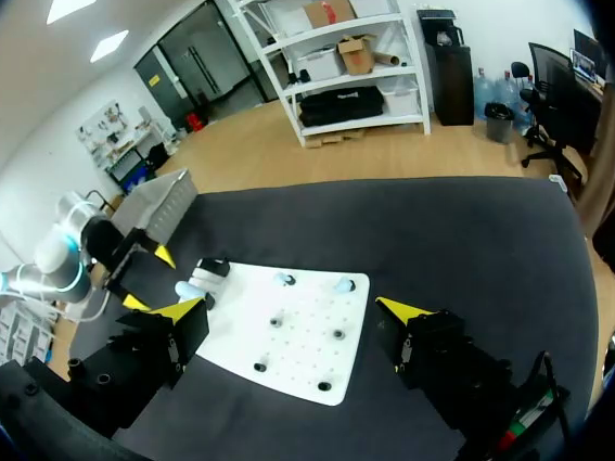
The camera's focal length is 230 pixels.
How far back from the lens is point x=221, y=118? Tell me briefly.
Roughly 3.79 m from the viewpoint.
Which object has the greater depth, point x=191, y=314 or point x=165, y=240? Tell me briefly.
Looks like point x=165, y=240.
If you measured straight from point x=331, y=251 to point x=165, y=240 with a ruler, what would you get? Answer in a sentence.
I'd say 0.41 m.
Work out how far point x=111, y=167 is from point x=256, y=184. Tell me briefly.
Straight line: 3.23 m.
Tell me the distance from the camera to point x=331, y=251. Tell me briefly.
Approximately 0.32 m.
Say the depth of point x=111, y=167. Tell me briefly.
Close to 2.82 m.
